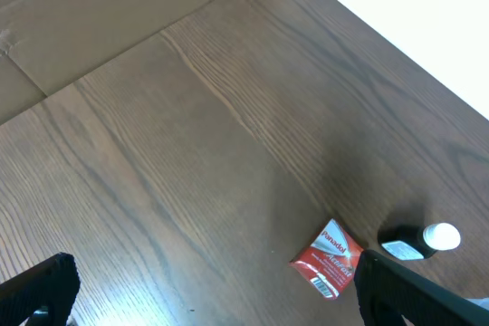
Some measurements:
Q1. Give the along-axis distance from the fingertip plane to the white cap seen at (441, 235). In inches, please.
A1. 8 inches ahead.

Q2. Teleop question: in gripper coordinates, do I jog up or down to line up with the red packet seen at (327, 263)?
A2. Move the gripper down.

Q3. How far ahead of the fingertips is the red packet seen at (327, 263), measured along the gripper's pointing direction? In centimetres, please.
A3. Around 23 centimetres forward.

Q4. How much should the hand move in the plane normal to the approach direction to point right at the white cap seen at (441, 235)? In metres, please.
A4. Move the gripper 0.27 metres right and 0.15 metres down.

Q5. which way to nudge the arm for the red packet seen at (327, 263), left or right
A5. Right!

